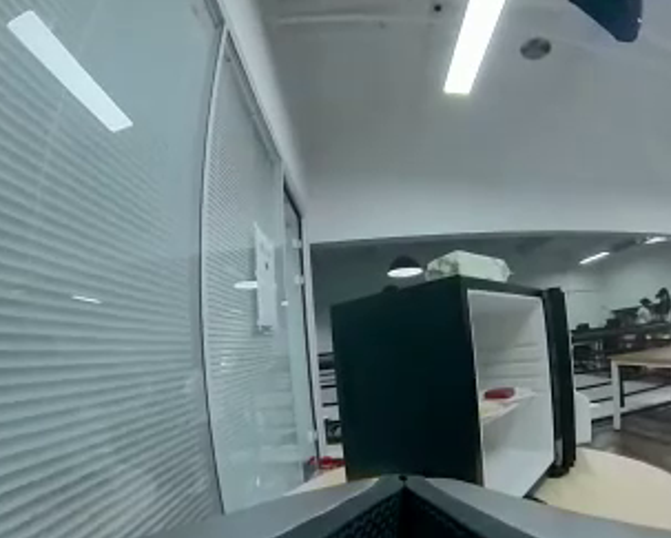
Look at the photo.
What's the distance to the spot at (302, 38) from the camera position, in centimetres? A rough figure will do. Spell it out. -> two hundred sixty-four centimetres
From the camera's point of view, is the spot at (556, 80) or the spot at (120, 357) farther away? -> the spot at (556, 80)
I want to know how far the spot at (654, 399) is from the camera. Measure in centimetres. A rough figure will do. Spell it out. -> two hundred fifty-six centimetres
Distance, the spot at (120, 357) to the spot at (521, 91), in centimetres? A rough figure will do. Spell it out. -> three hundred ninety-eight centimetres
